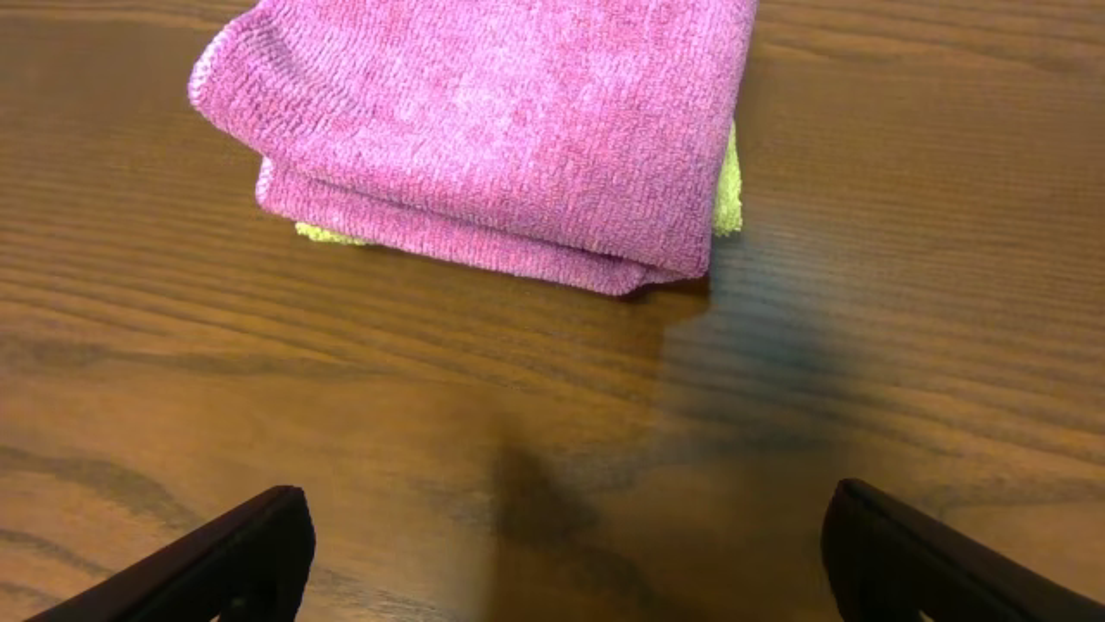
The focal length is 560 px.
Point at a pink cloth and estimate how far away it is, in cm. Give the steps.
Pixel: (486, 132)
Endpoints: (249, 146), (726, 146)
Span in pixels = 726 - 249 = 477 px
True span ~ 13.6 cm
Distance = focal length * true span / span in pixels = 560 * 13.6 / 477 = 16.0 cm
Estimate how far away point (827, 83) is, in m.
0.245
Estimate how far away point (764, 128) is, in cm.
23.7
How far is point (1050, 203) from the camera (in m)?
0.206
